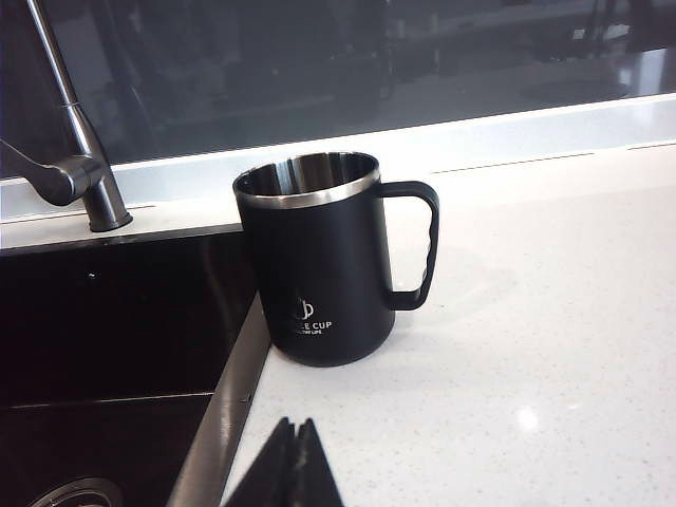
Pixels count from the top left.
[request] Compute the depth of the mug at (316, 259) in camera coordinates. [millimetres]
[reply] It's 249 millimetres away.
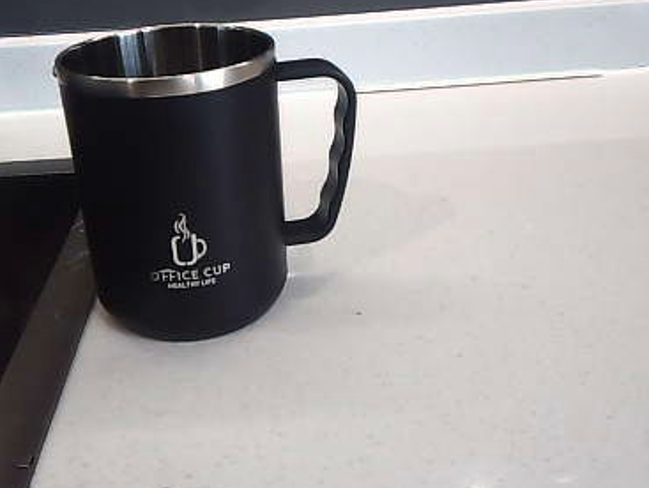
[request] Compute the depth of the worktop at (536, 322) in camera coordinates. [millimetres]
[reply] It's 329 millimetres away.
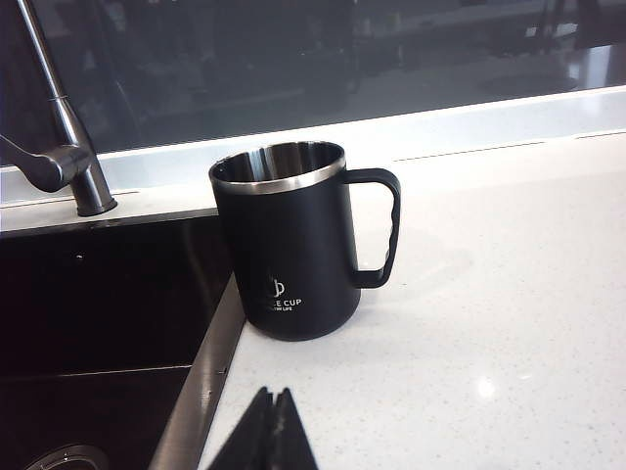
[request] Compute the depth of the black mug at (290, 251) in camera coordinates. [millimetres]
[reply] It's 252 millimetres away.
